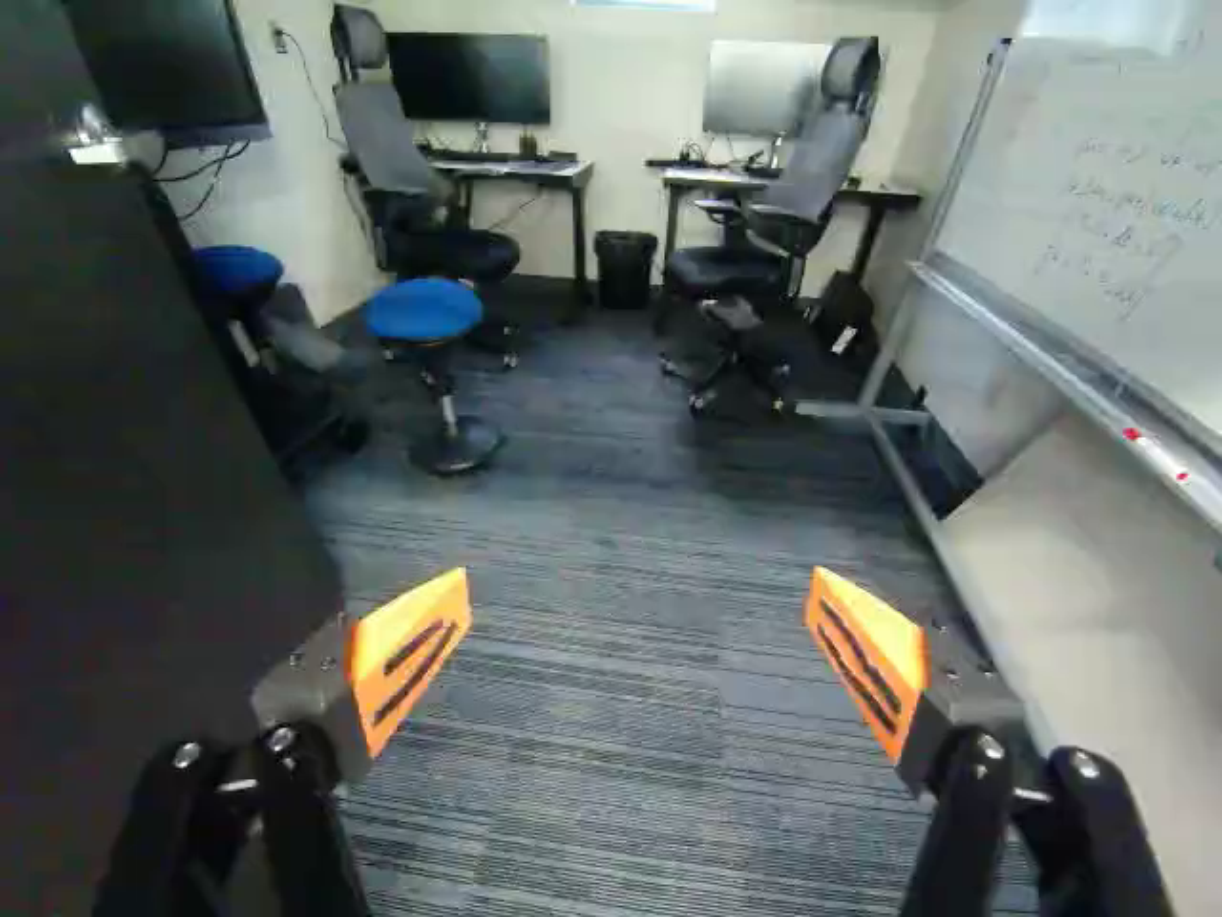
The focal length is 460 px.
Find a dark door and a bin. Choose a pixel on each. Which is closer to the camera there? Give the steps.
Dark door: pixel (144, 516), depth ≈ 56.4 cm
Bin: pixel (625, 268), depth ≈ 277.8 cm
Comparison: 56.4 < 277.8
Closer: dark door
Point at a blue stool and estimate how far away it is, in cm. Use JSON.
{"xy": [422, 308], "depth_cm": 131.3}
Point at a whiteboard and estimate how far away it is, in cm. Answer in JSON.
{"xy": [1127, 209], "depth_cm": 81.4}
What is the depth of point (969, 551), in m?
1.294
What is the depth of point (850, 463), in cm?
174.5
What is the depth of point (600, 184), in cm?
270.4
